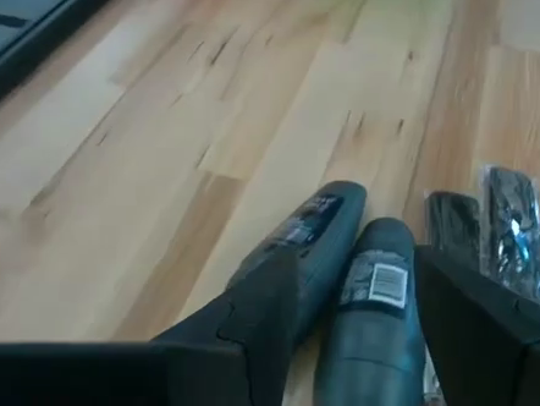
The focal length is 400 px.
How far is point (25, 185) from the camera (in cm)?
26.1
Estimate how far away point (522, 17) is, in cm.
32.8
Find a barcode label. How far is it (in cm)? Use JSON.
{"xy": [390, 276], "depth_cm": 17.9}
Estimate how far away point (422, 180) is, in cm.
24.4
